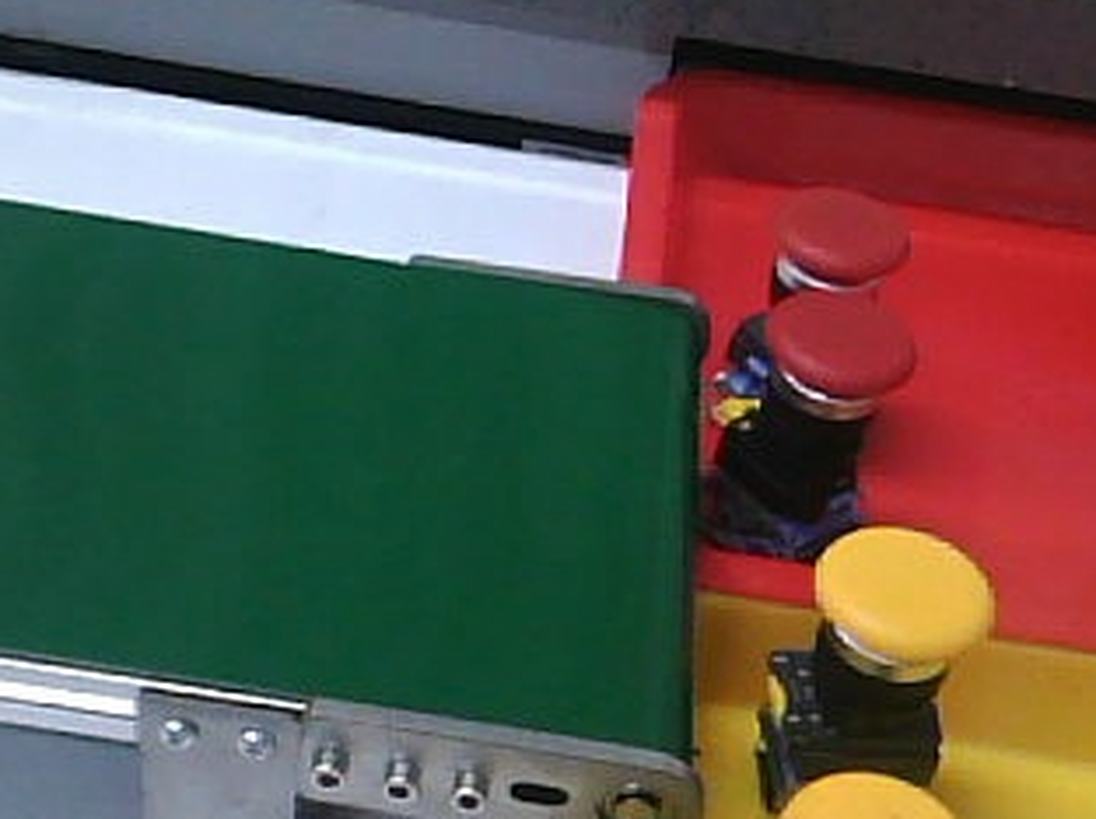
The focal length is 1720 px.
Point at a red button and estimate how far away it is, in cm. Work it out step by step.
Position in the image: (842, 236)
Edges: (779, 236), (908, 236)
Size in the image = 908 − 779 = 129 px
True size ≈ 3.5 cm
Depth = focal length × true size / size in the image = 1720 × 3.5 / 129 = 46.7 cm
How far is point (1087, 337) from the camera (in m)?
0.564
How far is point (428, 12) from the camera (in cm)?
59.3
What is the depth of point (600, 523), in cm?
38.4
